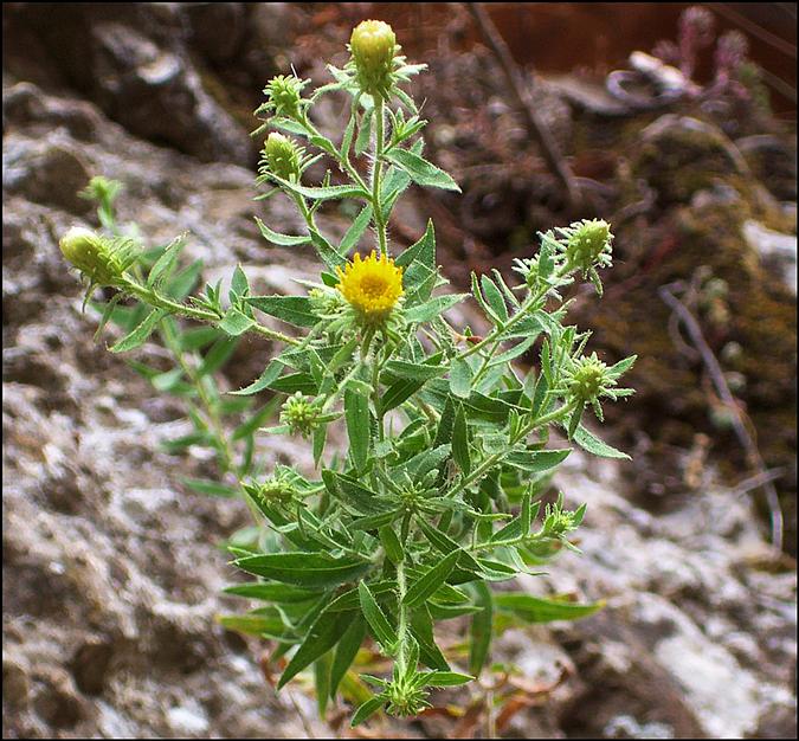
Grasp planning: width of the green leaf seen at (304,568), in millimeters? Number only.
7
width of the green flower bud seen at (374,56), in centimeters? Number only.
0.7
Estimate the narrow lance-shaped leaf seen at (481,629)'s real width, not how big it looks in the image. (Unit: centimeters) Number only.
0.5
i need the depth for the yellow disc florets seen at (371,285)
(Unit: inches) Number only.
8.9
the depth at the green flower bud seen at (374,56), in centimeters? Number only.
23.2
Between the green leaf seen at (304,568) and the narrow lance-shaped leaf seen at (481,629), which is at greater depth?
narrow lance-shaped leaf
